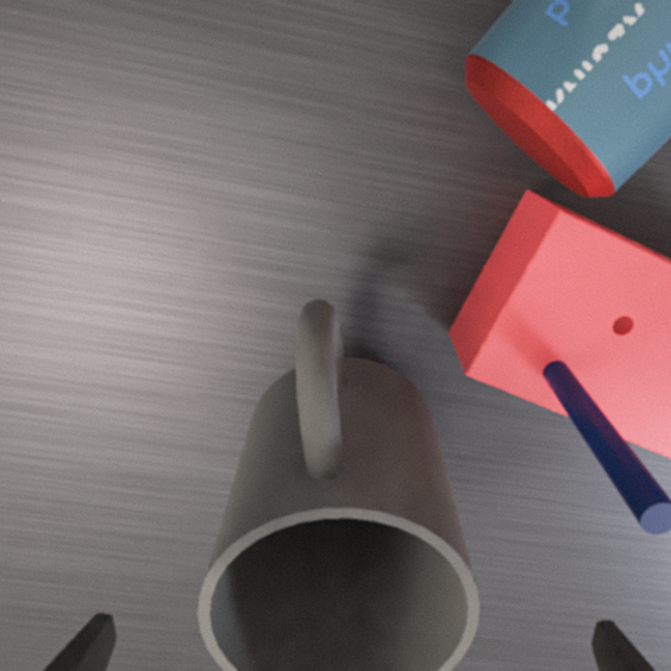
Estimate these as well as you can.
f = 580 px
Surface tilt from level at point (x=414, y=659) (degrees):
90°
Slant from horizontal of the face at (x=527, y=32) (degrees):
54°
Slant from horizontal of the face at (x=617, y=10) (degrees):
25°
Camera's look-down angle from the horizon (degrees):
67°
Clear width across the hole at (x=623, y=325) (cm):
0.6 cm
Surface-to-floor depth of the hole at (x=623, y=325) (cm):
0.4 cm
